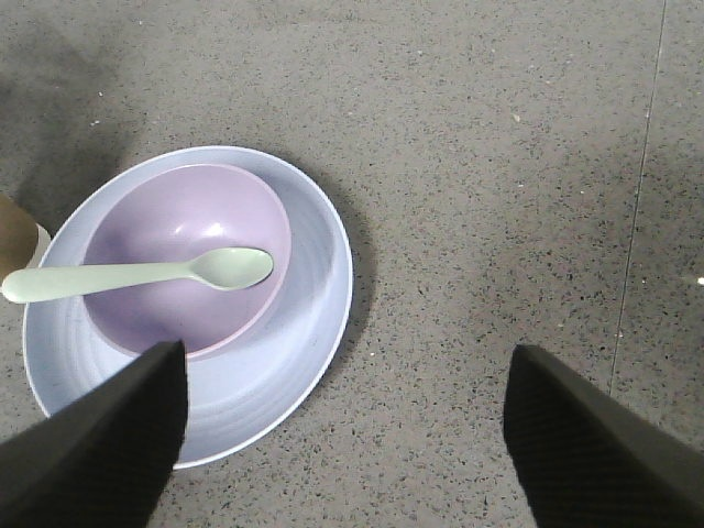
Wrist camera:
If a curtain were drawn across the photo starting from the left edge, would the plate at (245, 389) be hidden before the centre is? yes
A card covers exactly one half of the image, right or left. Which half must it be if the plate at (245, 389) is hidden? left
